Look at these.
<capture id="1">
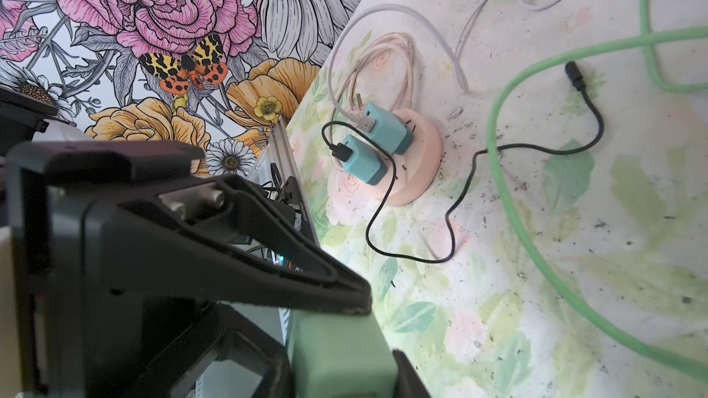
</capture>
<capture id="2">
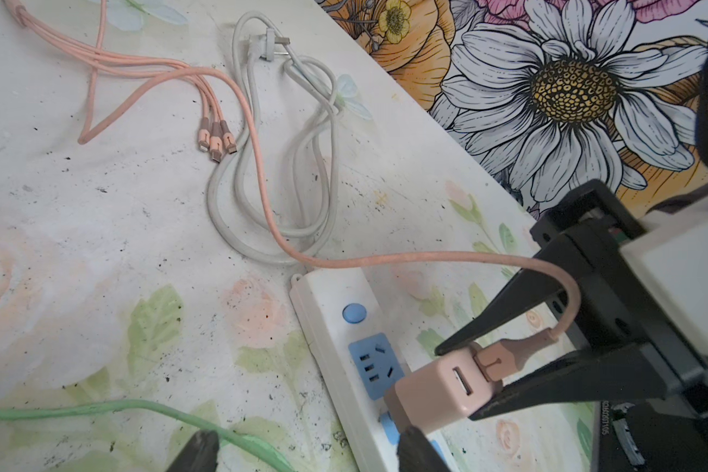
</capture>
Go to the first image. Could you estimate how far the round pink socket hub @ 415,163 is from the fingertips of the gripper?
22.7 cm.
